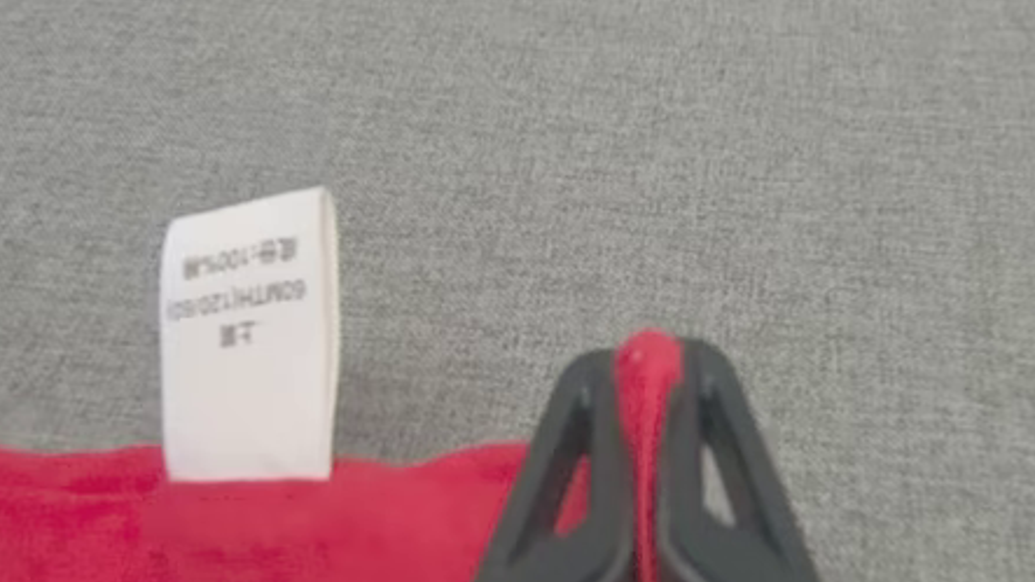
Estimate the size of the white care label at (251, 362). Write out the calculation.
True size ≈ 3.1 cm
Edge pixels: (251, 202), (251, 480)
Apparent size = 480 - 202 = 278 px
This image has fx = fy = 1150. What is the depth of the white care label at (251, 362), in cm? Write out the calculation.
Distance from the camera = focal length · true size / apparent size = 1150 · 3.1 / 278 = 12.8 cm
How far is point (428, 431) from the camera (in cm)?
15.2
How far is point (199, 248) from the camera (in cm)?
13.1
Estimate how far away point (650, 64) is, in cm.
20.9
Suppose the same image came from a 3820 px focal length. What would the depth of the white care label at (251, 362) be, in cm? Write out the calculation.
Distance from the camera = focal length · true size / apparent size = 3820 · 3.1 / 278 = 42.6 cm
